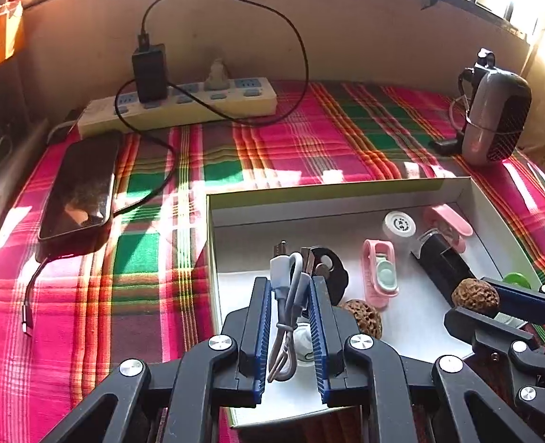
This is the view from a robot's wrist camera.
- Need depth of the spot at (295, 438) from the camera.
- Estimated at 128 millimetres.
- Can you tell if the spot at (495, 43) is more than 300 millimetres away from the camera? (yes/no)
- Yes
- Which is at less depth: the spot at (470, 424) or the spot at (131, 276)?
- The spot at (470, 424), by the look of it.
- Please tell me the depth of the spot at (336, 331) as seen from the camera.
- That's 84 millimetres.
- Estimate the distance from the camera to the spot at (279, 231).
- Maybe 221 millimetres.
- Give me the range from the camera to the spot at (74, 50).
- Somewhere near 307 millimetres.
